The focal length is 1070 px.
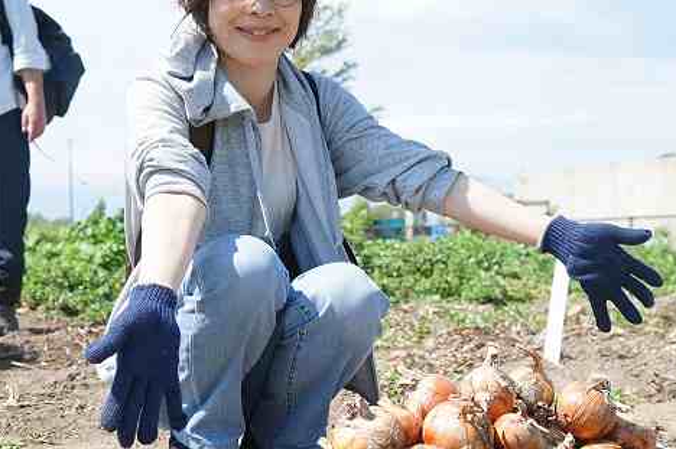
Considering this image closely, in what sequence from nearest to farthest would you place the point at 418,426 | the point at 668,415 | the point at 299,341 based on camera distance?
1. the point at 418,426
2. the point at 299,341
3. the point at 668,415

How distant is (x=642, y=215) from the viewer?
29987 mm

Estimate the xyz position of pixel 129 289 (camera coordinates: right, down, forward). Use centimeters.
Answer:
(-57, 18, 296)

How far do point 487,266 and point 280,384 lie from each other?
8093 mm

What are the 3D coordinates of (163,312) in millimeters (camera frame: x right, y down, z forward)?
(-407, 207, 2536)

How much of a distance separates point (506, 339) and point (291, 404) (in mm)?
3487

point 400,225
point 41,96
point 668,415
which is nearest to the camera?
point 668,415

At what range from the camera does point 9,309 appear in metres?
6.44

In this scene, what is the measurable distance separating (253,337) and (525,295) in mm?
6676

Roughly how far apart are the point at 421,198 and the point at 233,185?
56cm

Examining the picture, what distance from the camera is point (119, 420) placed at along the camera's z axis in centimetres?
259

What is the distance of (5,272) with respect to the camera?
628 cm

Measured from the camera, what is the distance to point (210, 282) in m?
2.90

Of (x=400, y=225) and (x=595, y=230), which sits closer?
(x=595, y=230)

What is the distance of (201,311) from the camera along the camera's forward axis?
9.57 feet

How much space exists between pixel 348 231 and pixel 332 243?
9.29 meters

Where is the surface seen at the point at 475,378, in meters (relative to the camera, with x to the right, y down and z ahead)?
(0.34, 0.38, 2.60)

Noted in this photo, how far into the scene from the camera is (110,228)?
8937mm

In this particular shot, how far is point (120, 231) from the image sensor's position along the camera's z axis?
29.6ft

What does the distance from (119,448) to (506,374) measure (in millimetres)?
1869

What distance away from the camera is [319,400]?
313cm

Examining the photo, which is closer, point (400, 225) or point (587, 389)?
point (587, 389)
